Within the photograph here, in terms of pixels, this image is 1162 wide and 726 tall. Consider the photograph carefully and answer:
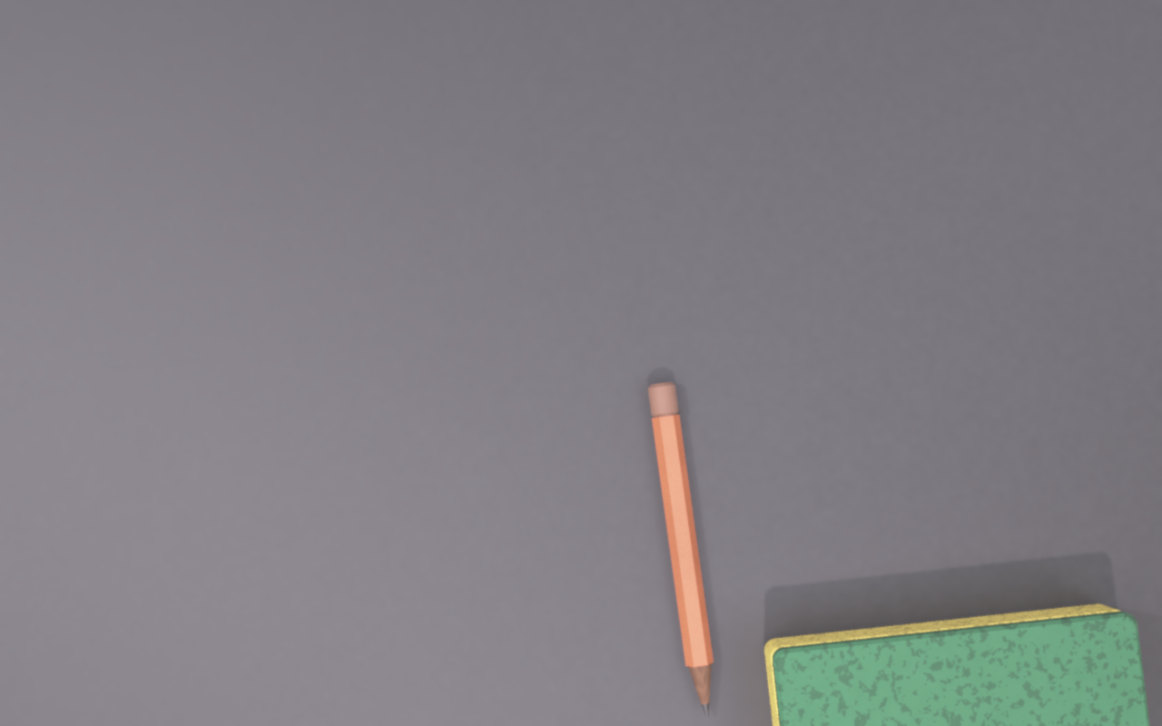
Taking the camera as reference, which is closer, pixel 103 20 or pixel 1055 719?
pixel 1055 719

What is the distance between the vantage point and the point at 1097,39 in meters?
0.442

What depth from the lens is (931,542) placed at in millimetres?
435

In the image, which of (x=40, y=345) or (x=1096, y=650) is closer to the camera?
(x=1096, y=650)

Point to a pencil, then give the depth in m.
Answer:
[682,537], 0.428 m

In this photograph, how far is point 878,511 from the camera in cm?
43.6

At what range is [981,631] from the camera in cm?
41.1

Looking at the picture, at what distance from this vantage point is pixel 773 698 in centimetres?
42.3

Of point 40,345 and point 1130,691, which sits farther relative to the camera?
point 40,345

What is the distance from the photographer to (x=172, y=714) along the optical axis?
0.434 meters

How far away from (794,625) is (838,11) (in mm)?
186

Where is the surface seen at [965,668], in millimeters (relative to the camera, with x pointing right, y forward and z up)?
(108, 410, -86)

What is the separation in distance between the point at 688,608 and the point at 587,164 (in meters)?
0.136

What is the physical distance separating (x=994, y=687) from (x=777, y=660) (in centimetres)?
6.1

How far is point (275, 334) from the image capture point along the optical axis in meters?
0.439

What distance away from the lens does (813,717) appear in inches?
16.11

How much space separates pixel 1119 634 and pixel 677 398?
14.2 centimetres

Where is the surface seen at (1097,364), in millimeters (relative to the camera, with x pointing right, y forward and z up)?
(155, 438, 0)
